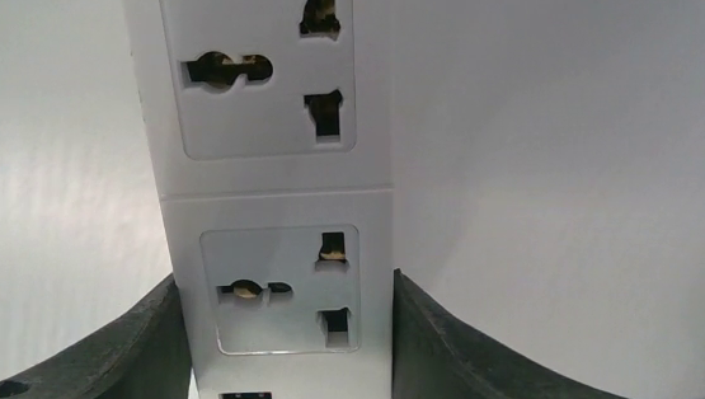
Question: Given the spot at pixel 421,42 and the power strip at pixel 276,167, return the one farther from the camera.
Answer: spot at pixel 421,42

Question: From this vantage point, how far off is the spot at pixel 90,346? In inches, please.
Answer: 3.5

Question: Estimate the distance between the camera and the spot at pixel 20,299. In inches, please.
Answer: 7.3

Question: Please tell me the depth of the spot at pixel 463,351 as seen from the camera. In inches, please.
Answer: 3.6

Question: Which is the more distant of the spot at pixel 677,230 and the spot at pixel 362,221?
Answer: spot at pixel 677,230

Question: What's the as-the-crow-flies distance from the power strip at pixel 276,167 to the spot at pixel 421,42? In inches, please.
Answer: 2.6

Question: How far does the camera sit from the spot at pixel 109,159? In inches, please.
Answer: 6.4

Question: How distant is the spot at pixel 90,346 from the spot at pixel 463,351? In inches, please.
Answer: 2.5

